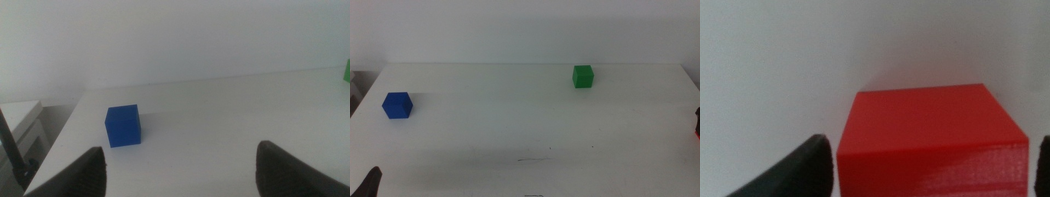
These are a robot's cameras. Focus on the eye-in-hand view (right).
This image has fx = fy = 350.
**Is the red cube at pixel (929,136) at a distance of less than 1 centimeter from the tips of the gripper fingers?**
No

